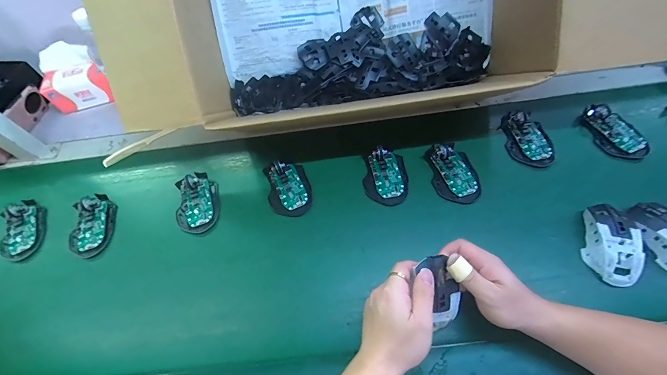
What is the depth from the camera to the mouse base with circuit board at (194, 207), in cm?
56.0
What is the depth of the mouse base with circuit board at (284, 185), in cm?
55.6
